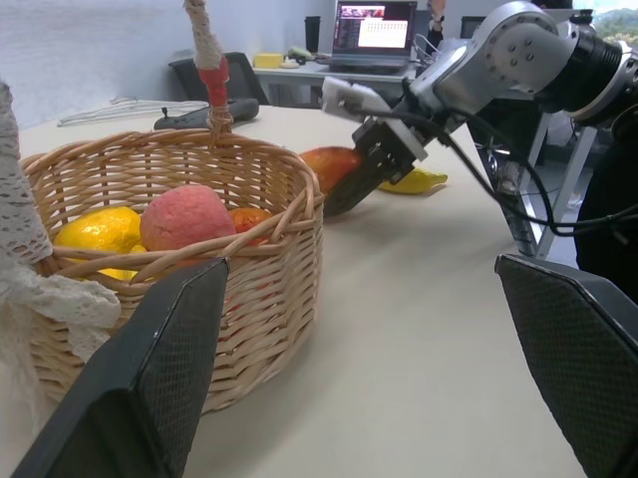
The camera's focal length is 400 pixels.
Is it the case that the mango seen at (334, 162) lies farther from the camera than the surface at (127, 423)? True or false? true
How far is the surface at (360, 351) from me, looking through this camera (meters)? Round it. 0.26
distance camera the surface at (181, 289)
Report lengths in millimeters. 74
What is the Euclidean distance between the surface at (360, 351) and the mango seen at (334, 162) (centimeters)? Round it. 19
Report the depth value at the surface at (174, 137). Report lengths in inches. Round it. 13
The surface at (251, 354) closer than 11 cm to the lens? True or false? false
